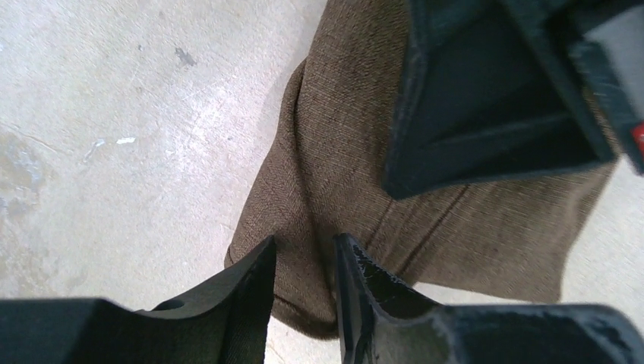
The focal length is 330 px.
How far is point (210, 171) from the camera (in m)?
0.166
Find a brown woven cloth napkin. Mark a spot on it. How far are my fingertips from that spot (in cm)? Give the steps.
Where the fingertips would meet: at (309, 240), depth ~ 14.8 cm
Brown woven cloth napkin: at (479, 238), depth ~ 15.4 cm
Ahead = object depth - fingertip depth = 15.4 - 14.8 = 0.6 cm
Right of the fingertips ~ 8.0 cm
Down from the fingertips ~ 0.0 cm
Total distance = sqrt(ahead**2 + right**2 + down**2) = sqrt(0.6**2 + 8.0**2 + 0.0**2) = 8.0 cm
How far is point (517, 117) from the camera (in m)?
0.092
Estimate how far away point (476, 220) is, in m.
0.152
